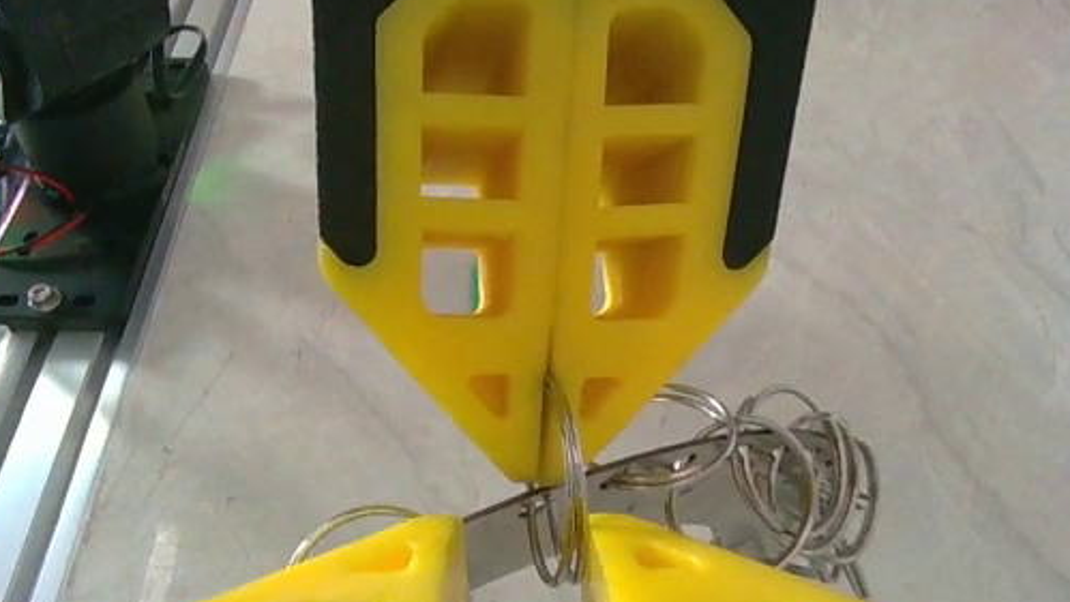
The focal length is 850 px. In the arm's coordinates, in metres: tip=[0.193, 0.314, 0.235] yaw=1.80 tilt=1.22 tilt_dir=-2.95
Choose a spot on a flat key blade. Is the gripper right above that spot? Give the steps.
Flat key blade: at (504, 536)
Going straight down, the gripper lands: below the picture
Gap right in the picture ≈ -0.001 m
Gap up in the picture ≈ 0.007 m
Picture right, in the arm's axes = (cos(yaw), sin(yaw)) = (cos(1.80), sin(1.80)) = (-0.227, 0.974)
Picture up, in the arm's axes = (-sin(yaw), cos(yaw)) = (-0.974, -0.227)
Move = gap right × picture right + gap up × picture up = -0.001 × (-0.227, 0.974) + 0.007 × (-0.974, -0.227) = (-0.007, -0.003) m
Target = tip + move = (0.193, 0.314) + (-0.007, -0.003) = (0.186, 0.311) m
Distance to move = √((-0.007)² + (-0.003)²) = 0.008 m
Lined up (within 0.02 m)? 0.008 < 0.02, so yes
